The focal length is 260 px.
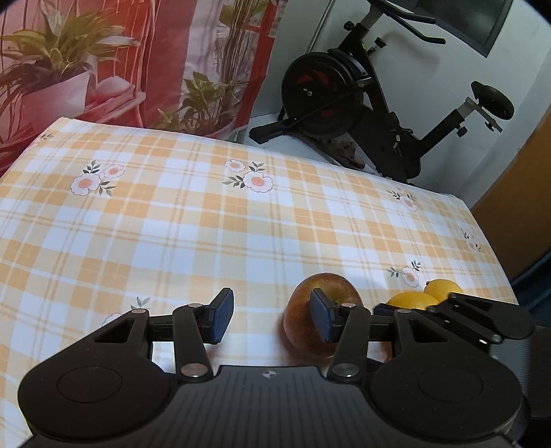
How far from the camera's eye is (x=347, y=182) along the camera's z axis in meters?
0.379

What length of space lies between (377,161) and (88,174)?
1.198 metres

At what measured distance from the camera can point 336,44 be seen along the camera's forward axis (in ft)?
3.813

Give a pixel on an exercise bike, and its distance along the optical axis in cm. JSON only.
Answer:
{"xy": [362, 100], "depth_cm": 104.3}

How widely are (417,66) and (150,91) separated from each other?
125.7cm

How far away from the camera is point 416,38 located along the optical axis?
0.866m

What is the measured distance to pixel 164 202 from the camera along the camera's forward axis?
0.257m

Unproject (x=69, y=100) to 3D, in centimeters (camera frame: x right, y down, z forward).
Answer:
(-36.1, -24.1, 30.9)

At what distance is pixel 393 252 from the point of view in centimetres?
30.9

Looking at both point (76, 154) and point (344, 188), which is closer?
point (76, 154)

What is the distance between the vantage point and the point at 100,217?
22.0cm

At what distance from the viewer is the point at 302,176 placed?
354 millimetres

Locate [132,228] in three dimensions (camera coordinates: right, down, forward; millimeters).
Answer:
(-133, -5, 226)

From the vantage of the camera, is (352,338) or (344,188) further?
(344,188)

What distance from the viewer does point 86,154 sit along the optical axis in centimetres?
26.5

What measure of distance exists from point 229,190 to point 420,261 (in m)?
0.272

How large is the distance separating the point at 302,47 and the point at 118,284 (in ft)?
5.052
